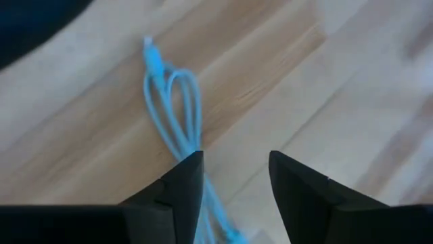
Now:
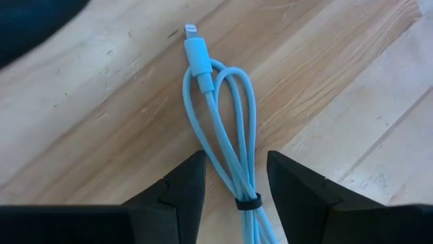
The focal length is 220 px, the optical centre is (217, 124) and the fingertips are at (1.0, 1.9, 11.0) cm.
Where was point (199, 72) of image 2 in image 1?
[155, 74]
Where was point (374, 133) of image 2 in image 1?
[297, 122]
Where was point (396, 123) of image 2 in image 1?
[313, 115]
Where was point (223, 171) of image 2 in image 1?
[174, 148]
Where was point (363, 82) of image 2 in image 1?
[286, 84]
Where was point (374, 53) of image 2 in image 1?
[294, 62]
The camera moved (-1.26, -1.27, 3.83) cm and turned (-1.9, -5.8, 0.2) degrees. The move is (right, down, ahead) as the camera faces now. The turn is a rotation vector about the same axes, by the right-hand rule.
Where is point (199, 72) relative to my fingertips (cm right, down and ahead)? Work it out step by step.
Same point in image 1: (155, 74)
Lens distortion: small, but there's too little parallax to triangulate reliably
Estimated depth ~ 9.1 cm
Right of the camera = (x - centre x) * depth / focal length = (199 - 217) * 9.1 / 220 = -0.7 cm
Down from the camera = (y - centre y) * depth / focal length = (72 - 124) * 9.1 / 220 = -2.2 cm
From the fingertips = (right, down, depth) - fingertips = (-0.7, -2.2, 9.1) - (1.0, 1.9, 11.0) = (-1.7, -4.1, -1.9) cm
Between the fingers? no
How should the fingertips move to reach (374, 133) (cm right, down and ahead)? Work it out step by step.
Same point in image 1: (297, 122)
Lens distortion: small
With the camera's turn undone = (297, 122) rotated by (1.9, 5.8, -0.2) degrees = (323, 114)
Shift in x = 323 - 374 = -51 px
Pixels from centre = 323 - 217 = 106 px
Depth = (focal length * move right - pixels from centre * move ahead) / shift = (220 * (-1.26) - 106 * 3.83) / (-51) = (-277.2 - 405.98) / (-51) = -683.18 / (-51) = 13.4 cm
Right of the camera = (x - centre x) * depth / focal length = (374 - 217) * 13.4 / 220 = 9.6 cm
Down from the camera = (y - centre y) * depth / focal length = (133 - 124) * 13.4 / 220 = 0.5 cm
From the fingertips = (right, down, depth) - fingertips = (9.6, 0.5, 13.4) - (1.0, 1.9, 11.0) = (8.6, -1.4, 2.4) cm
Between the fingers? no
